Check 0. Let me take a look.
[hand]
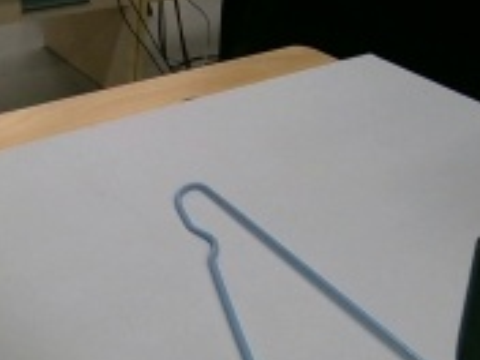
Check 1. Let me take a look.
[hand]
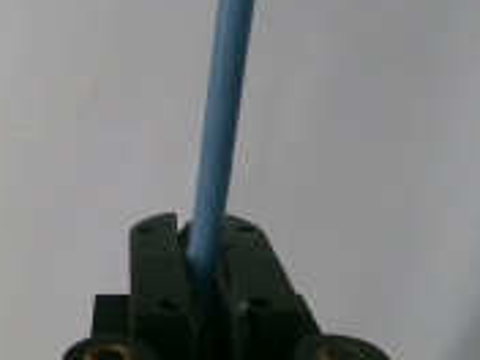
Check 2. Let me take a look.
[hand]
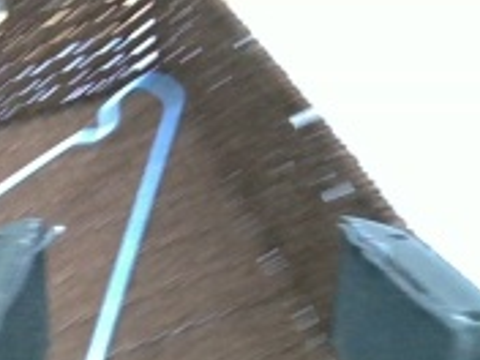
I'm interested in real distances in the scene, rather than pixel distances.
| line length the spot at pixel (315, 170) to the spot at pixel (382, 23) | 23.6 cm |
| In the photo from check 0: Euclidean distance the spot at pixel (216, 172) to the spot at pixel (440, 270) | 18.0 cm |
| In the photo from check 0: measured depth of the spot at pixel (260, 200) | 46.6 cm |
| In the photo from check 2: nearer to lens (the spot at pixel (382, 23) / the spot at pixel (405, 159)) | the spot at pixel (405, 159) |
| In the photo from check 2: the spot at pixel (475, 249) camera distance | 32.5 cm |
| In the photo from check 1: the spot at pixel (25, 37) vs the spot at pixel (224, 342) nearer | the spot at pixel (224, 342) |
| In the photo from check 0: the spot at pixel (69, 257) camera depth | 37.4 cm |
